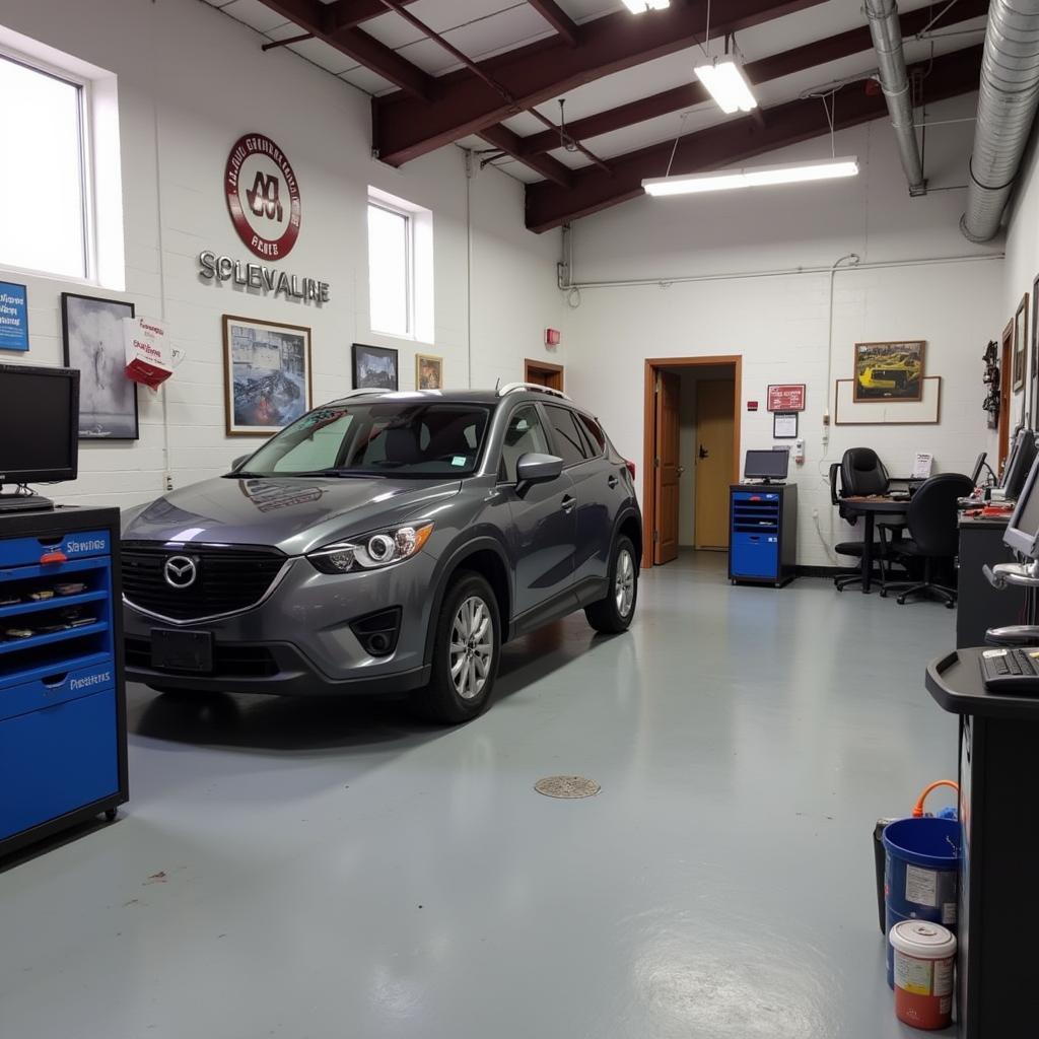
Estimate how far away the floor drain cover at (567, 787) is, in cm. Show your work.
Endpoints: (534, 787), (600, 787)
True span ≈ 23.3 cm
Apparent span = 600 − 534 = 66 px
Focal length ≈ 890 px
Depth = focal length × true span / apparent span = 890 × 23.3 / 66 = 314.2 cm
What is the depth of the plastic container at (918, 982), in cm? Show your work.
Endpoints: (922, 920), (922, 1030)
True span ≈ 22.7 cm
Apparent span = 1030 − 920 = 110 px
Depth = focal length × true span / apparent span = 890 × 22.7 / 110 = 183.7 cm
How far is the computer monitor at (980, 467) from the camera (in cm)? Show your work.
Endpoints: (986, 452), (974, 486)
True span ≈ 26.7 cm
Apparent span = √((986 − 974)² + (486 − 452)²) = 36 px
Depth = focal length × true span / apparent span = 890 × 26.7 / 36 = 660.1 cm
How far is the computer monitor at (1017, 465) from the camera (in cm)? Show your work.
Endpoints: (1031, 430), (1007, 500)
True span ≈ 36.6 cm
Apparent span = √((1031 − 1007)² + (500 − 430)²) = 74 px
Depth = focal length × true span / apparent span = 890 × 36.6 / 74 = 440.2 cm
